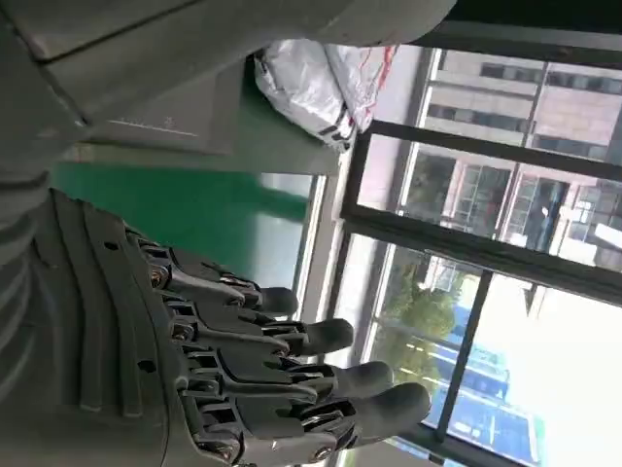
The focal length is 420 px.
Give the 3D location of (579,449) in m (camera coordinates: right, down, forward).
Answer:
(1.546, 1.241, 2.312)

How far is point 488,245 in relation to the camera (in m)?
2.49

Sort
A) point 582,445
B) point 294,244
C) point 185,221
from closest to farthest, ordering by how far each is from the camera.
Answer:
point 185,221, point 294,244, point 582,445

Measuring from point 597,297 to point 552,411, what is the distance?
2.377 feet

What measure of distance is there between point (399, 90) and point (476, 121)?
21.26 inches

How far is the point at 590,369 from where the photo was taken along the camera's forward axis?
227.7 cm

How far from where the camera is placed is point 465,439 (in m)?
2.57

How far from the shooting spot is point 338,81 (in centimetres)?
57.6

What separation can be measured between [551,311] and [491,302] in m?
0.33

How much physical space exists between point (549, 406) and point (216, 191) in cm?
259.3

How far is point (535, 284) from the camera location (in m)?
2.39

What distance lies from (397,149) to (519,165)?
75.0 centimetres

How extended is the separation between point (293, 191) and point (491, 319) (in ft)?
6.98

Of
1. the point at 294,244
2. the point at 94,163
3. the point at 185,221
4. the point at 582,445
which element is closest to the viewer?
the point at 94,163

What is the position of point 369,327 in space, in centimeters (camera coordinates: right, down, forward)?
(40.1, 63.7, 284.2)

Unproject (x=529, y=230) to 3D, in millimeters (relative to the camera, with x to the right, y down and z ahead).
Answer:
(1285, -21, 2406)

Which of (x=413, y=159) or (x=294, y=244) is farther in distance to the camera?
(x=413, y=159)

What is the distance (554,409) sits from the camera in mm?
2360

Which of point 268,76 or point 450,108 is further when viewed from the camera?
point 450,108

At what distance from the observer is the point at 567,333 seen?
232.5 centimetres

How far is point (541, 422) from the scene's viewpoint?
239.1 centimetres

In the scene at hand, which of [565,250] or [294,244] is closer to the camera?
[294,244]

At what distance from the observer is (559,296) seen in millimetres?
2341
